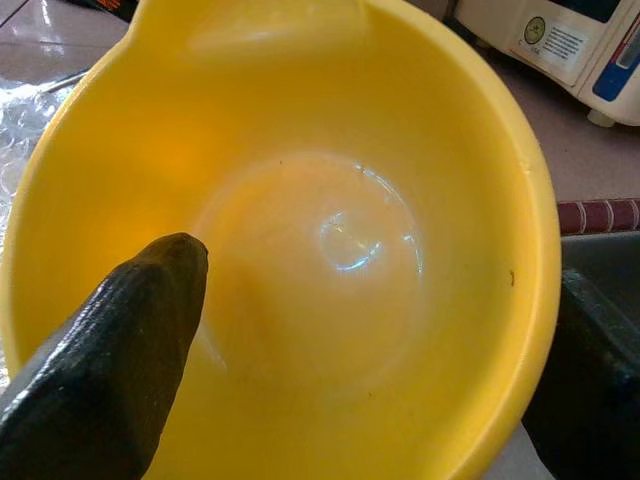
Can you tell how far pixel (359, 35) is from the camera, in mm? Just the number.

82

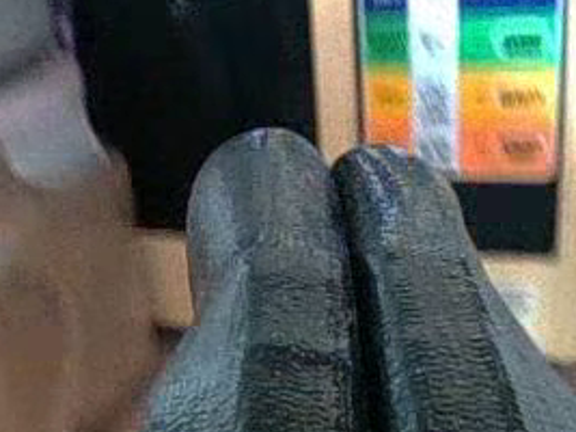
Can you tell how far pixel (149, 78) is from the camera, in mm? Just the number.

346

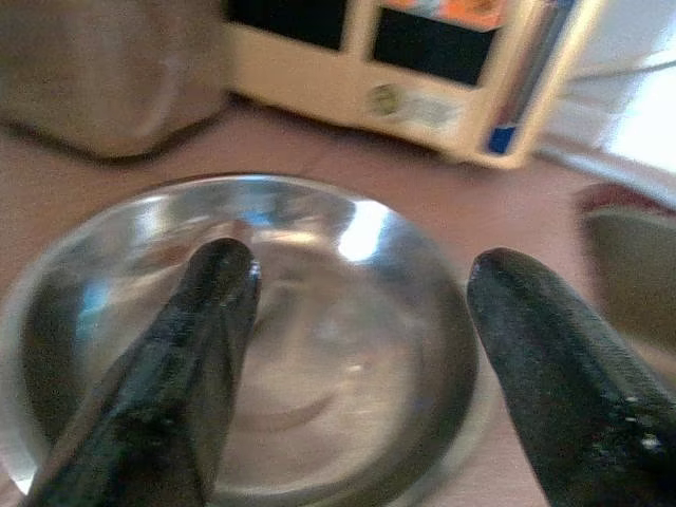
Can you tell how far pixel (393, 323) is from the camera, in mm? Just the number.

184

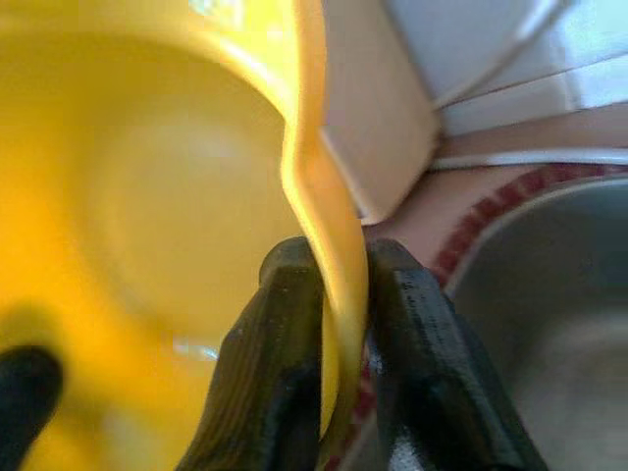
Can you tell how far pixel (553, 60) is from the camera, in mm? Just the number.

308

